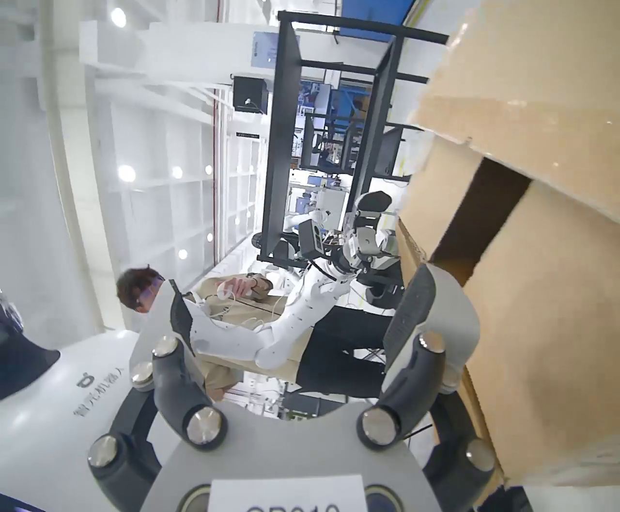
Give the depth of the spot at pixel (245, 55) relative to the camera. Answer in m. 3.138 m
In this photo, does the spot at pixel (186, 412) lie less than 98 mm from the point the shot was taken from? yes
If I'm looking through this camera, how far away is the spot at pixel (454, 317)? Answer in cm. 8.0 cm
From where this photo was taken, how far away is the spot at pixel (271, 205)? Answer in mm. 849 mm
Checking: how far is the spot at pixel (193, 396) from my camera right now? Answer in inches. 2.6 in
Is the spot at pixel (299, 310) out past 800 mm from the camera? no
